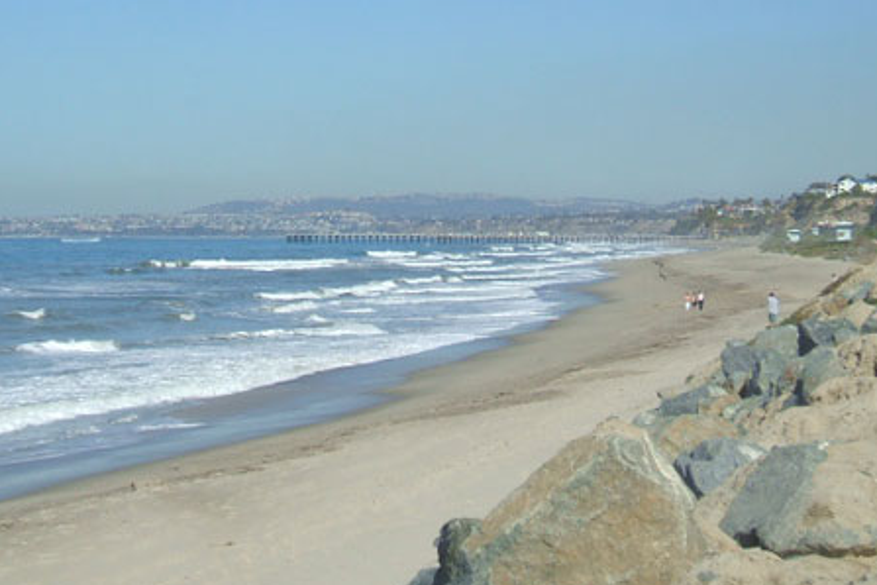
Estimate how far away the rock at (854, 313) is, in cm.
1178.1
